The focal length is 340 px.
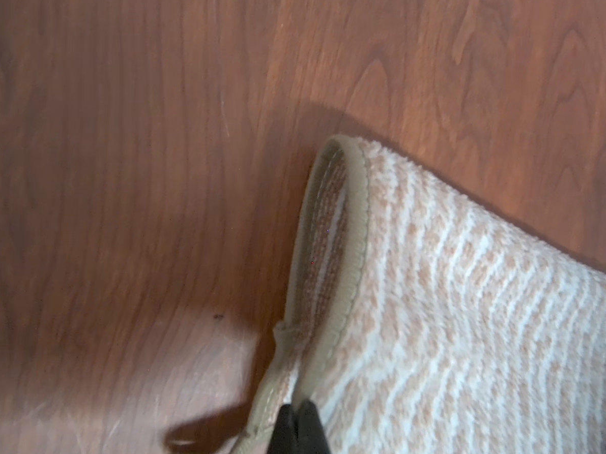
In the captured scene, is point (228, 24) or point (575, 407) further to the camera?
point (575, 407)

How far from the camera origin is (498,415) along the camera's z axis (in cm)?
16.6

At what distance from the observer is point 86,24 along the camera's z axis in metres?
0.104

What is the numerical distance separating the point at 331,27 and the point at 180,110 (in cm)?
6.8

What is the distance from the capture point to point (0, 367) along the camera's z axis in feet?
0.345

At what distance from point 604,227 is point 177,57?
0.887ft

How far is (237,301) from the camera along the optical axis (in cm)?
13.2

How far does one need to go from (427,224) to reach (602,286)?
0.158 metres

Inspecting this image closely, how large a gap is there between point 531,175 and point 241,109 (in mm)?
167

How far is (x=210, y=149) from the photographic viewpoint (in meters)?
0.122

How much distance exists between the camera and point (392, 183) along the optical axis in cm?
13.6

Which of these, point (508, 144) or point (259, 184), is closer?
point (259, 184)

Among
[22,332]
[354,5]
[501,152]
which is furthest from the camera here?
[501,152]

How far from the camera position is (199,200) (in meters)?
0.123

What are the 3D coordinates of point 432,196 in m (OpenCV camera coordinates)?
(0.055, -0.012, 0.146)

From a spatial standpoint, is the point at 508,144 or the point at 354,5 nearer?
the point at 354,5

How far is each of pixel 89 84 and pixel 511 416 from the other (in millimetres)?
223

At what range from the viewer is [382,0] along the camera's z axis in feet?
0.471

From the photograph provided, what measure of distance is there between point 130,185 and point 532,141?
204mm

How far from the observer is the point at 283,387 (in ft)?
0.440

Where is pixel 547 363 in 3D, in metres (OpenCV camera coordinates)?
(0.132, 0.069, 0.188)

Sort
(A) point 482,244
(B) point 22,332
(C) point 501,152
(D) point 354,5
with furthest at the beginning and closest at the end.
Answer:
(C) point 501,152 → (A) point 482,244 → (D) point 354,5 → (B) point 22,332

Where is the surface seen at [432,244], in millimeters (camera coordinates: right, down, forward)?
(55, 7, 146)
